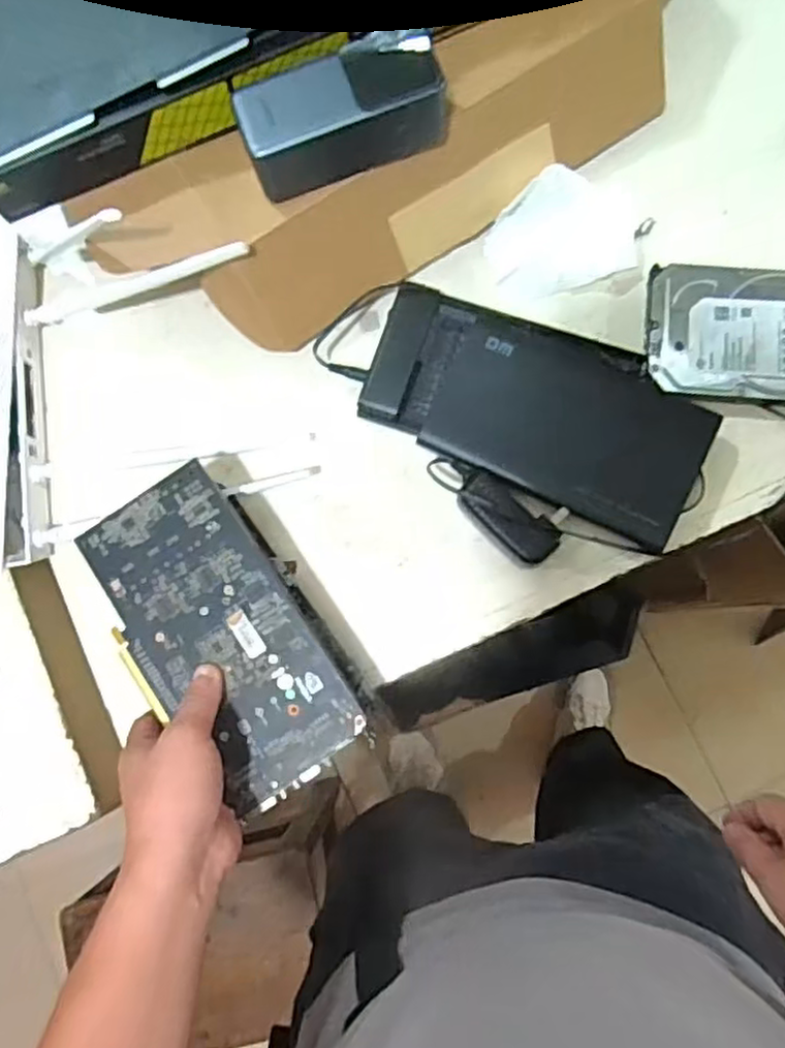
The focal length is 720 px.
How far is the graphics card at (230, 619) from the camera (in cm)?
48.3
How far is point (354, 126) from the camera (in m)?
0.433
